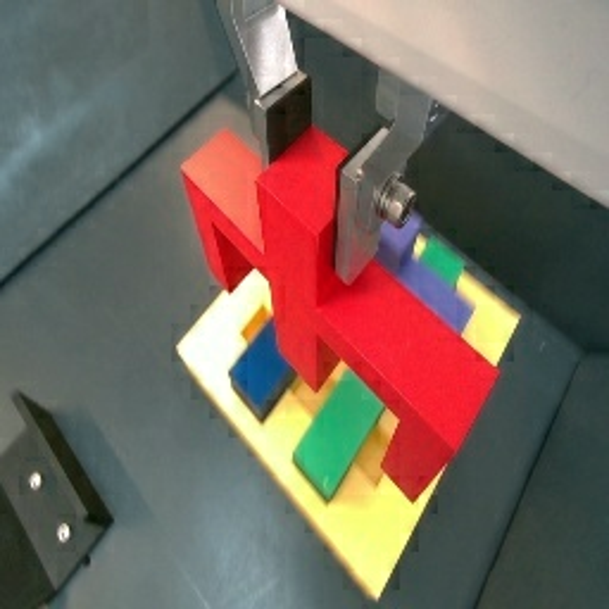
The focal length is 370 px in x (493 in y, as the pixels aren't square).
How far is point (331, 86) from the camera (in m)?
0.448
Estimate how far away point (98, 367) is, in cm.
39.5
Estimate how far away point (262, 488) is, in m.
0.347
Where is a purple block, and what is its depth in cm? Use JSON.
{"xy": [396, 246], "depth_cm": 29.2}
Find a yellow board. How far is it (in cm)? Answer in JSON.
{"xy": [369, 524], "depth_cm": 28.4}
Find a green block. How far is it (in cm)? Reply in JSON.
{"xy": [343, 424], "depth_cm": 28.7}
